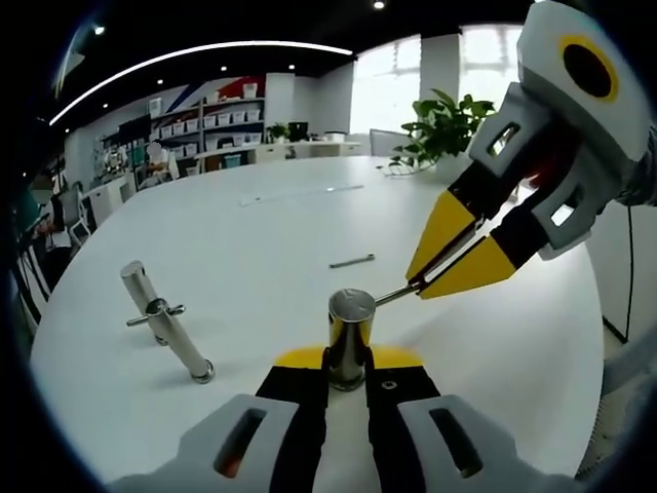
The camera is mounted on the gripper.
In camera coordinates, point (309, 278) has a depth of 20.2 cm.
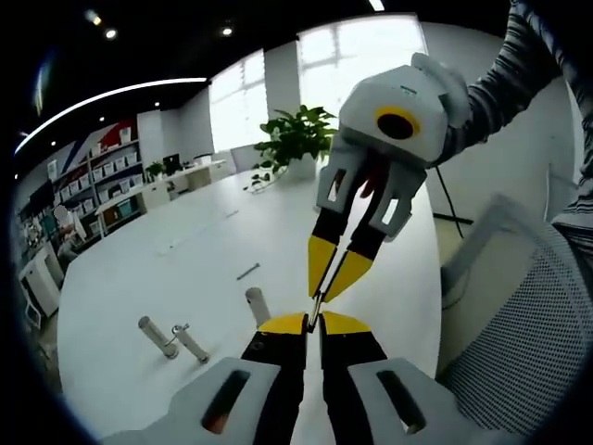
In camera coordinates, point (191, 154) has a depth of 434.3 cm.
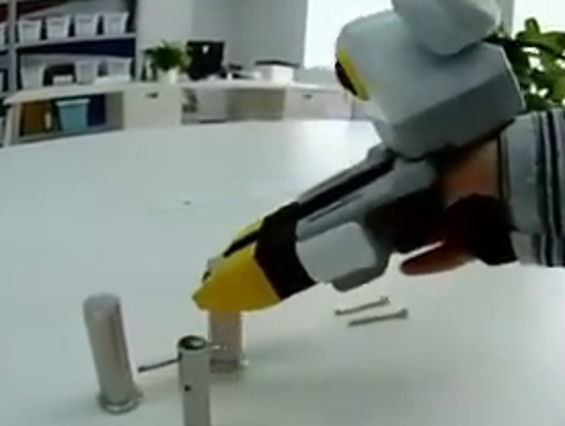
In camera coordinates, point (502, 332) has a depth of 31.1 cm.
